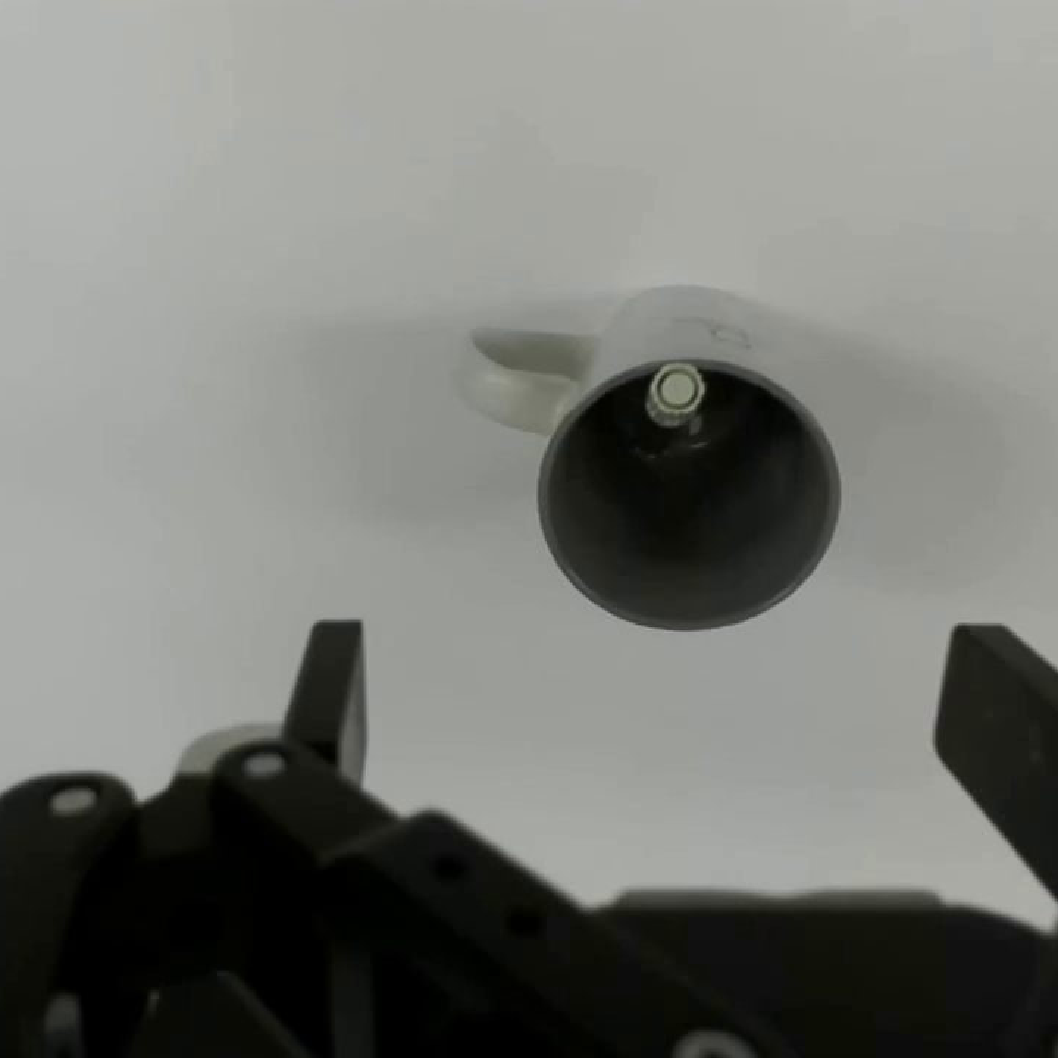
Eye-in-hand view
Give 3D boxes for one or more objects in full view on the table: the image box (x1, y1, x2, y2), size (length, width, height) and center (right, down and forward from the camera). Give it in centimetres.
1. white mug: [457, 287, 841, 630], [11.1, 8.4, 13.2], [3.7, -3.0, 36.1] cm

